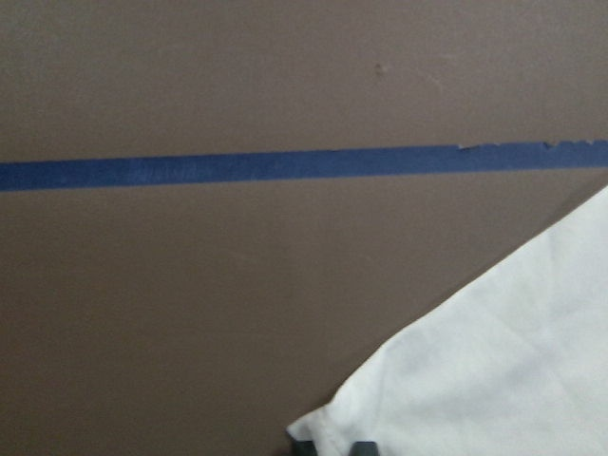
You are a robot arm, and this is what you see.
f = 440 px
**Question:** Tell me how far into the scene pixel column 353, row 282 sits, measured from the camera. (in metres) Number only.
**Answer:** 0.157

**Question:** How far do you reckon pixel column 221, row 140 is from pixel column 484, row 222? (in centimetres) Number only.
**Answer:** 9.8

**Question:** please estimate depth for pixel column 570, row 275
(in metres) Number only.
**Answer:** 0.159

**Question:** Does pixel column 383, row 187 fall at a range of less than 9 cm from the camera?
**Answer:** no

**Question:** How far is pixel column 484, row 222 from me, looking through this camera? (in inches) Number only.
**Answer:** 6.2

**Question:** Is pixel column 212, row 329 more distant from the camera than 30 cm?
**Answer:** no

